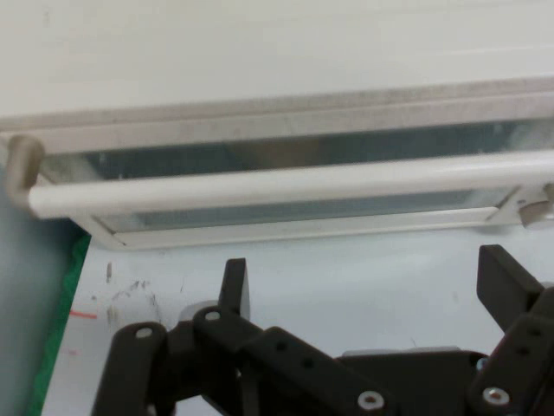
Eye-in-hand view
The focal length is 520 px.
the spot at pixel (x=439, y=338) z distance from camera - 50.5cm
